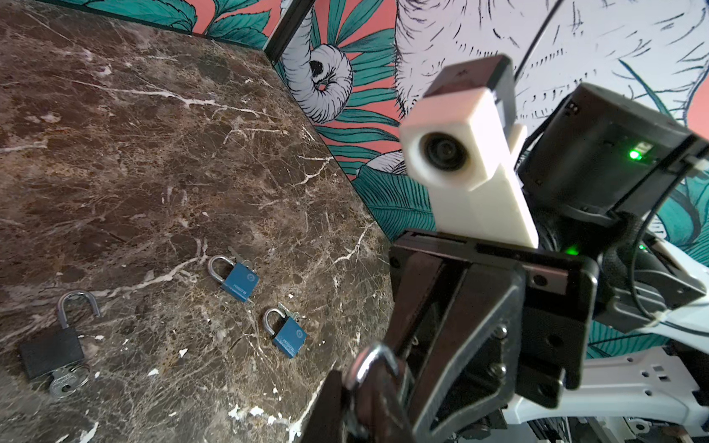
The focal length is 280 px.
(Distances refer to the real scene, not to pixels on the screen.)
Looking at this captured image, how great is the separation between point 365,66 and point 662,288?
62.9 cm

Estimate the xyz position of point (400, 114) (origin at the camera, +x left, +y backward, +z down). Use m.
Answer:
(-0.106, -0.653, -0.231)

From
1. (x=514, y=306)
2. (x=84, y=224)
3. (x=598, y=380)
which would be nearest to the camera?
(x=514, y=306)

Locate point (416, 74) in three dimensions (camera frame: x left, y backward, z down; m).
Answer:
(-0.132, -0.613, -0.296)

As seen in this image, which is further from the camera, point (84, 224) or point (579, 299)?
point (84, 224)

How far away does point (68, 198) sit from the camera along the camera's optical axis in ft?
0.935

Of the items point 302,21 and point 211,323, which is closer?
point 211,323

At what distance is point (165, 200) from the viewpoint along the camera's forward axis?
1.153 feet

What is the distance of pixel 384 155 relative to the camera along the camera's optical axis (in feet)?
2.294

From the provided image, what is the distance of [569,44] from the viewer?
0.483 meters

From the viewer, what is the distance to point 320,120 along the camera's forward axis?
2.476 feet

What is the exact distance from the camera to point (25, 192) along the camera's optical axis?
265 mm

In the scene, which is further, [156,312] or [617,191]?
[156,312]

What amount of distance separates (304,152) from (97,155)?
13.61 inches

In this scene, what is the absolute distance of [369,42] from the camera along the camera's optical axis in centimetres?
63.9

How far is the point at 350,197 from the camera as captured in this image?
64.5 cm

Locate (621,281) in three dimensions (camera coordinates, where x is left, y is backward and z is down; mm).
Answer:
(-176, -186, 37)

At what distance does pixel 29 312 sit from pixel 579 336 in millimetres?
383

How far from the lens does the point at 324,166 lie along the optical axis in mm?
636

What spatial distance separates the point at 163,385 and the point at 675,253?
17.38 inches

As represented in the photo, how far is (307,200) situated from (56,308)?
0.357 m

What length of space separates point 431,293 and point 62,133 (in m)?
0.415

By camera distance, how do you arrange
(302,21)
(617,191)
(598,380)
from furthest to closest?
1. (302,21)
2. (598,380)
3. (617,191)
